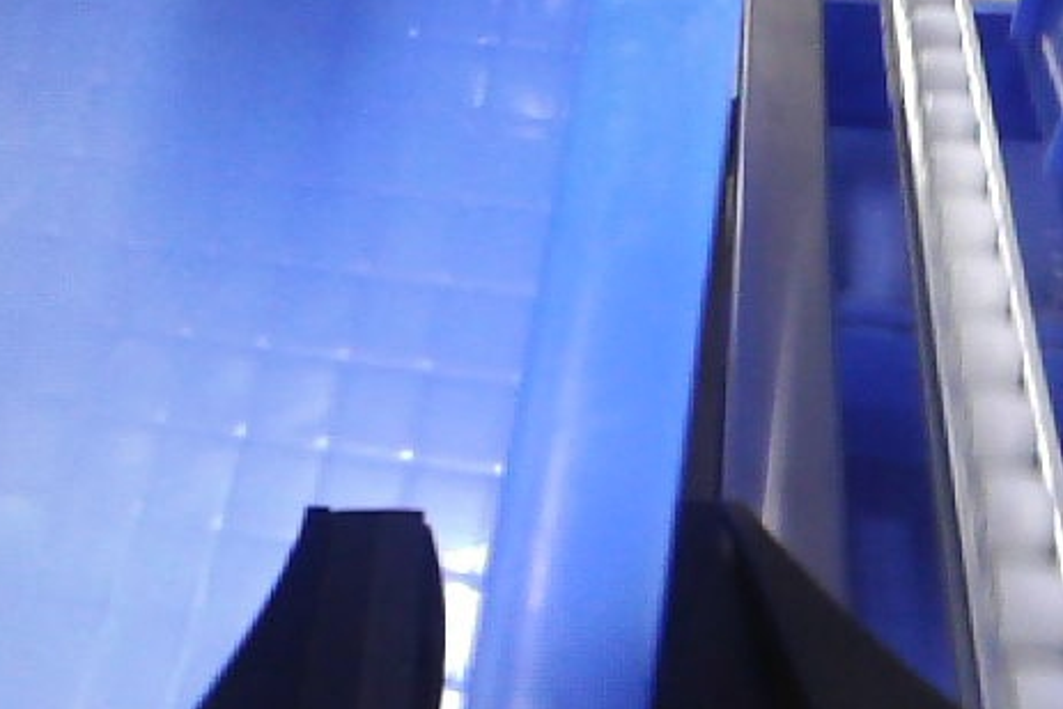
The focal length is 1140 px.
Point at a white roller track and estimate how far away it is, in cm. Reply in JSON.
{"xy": [1032, 625], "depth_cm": 36.3}
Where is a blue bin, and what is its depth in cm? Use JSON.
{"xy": [255, 115], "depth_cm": 28.9}
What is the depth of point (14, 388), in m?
0.266
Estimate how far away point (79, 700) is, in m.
0.239
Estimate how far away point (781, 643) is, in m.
0.084
